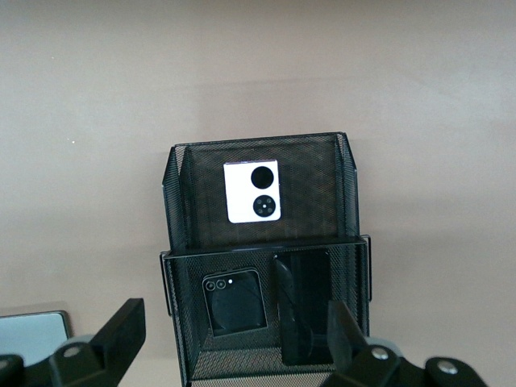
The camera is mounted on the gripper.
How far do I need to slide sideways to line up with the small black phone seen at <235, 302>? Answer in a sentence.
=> The arm's lateral step to align the jaws with the small black phone seen at <235, 302> is 1.9 centimetres left.
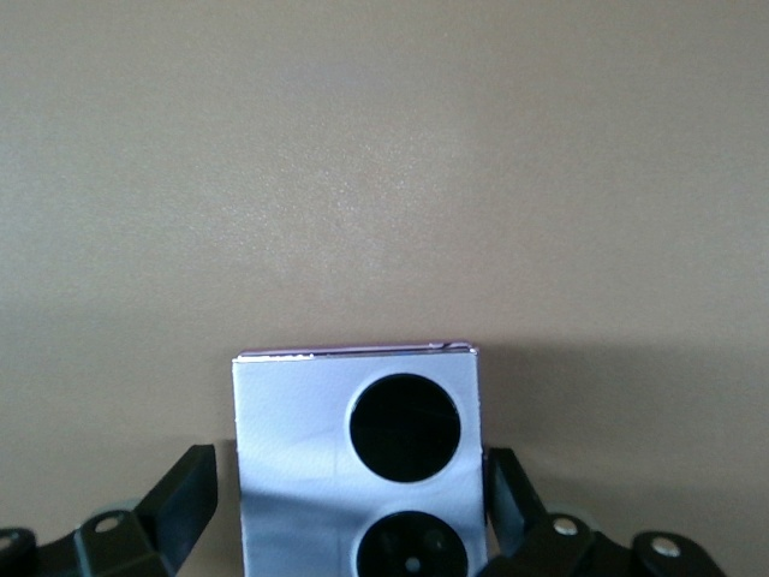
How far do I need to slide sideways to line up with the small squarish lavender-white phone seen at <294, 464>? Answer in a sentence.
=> The arm's lateral step to align the jaws with the small squarish lavender-white phone seen at <294, 464> is 1.6 centimetres left.
